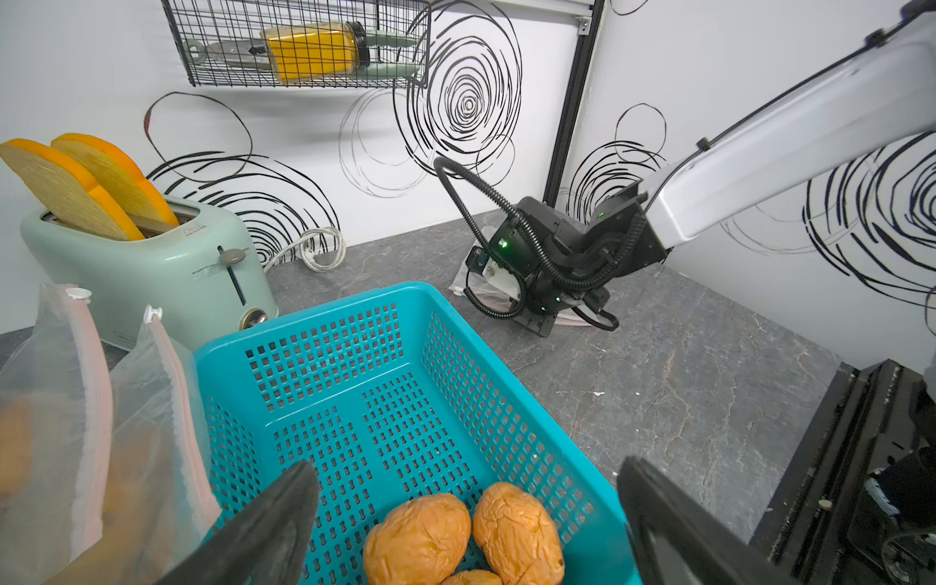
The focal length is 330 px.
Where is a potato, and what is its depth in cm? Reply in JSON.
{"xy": [515, 529], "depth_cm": 25.7}
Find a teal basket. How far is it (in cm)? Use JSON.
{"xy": [365, 384], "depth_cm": 42.0}
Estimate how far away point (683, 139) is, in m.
0.690
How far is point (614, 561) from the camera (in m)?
0.231
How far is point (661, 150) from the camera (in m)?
0.729
